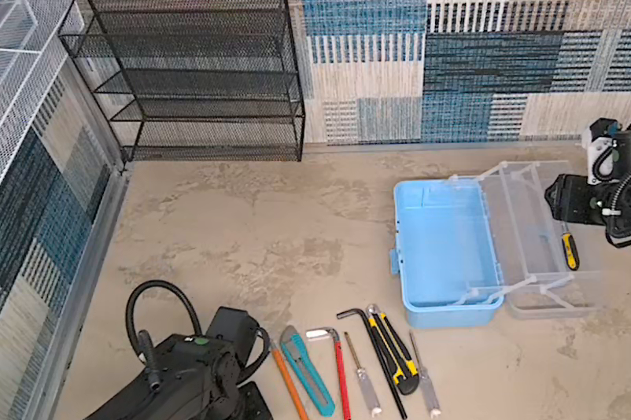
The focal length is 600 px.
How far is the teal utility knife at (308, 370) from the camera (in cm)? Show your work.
Real size: about 15.3 cm
Edges: (281, 330), (334, 409)
Size in pixels = sqrt((334 - 281)^2 + (409 - 330)^2) = 95 px
Distance = focal length * real size / size in pixels = 600 * 15.3 / 95 = 96.6 cm
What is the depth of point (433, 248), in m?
1.06
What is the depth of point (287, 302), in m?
1.01
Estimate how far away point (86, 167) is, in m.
1.16
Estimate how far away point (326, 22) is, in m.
1.05
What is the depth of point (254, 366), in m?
0.78
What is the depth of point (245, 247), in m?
1.09
